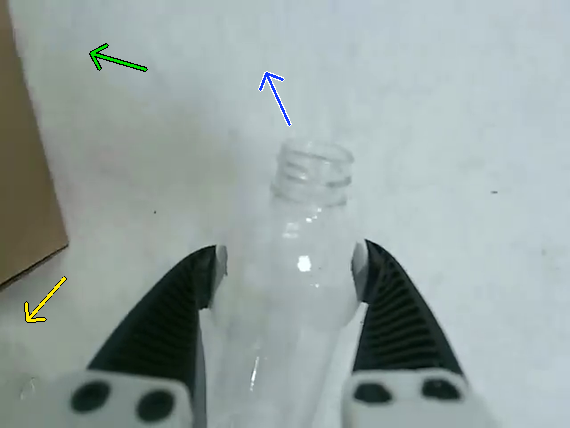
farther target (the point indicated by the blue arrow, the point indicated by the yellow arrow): The point indicated by the yellow arrow
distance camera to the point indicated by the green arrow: 17.2 cm
